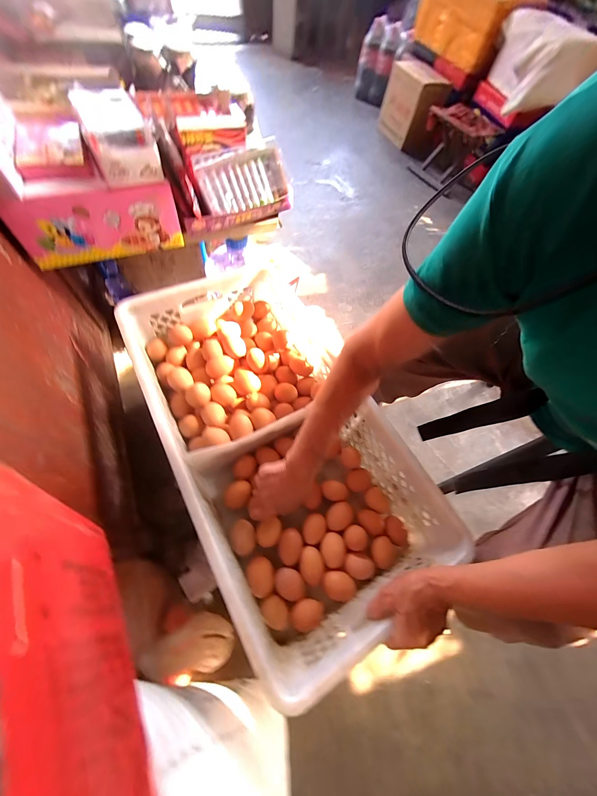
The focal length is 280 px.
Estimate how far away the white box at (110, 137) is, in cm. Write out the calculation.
Opposite edges: (100, 89), (136, 185)
Physical size ≈ 15.3 cm
Size in pixels = sqrt((136 - 100)^2 + (185 - 89)^2) = 103 px
Depth = focal length * physical size / size in pixels = 280 * 15.3 / 103 = 41.6 cm
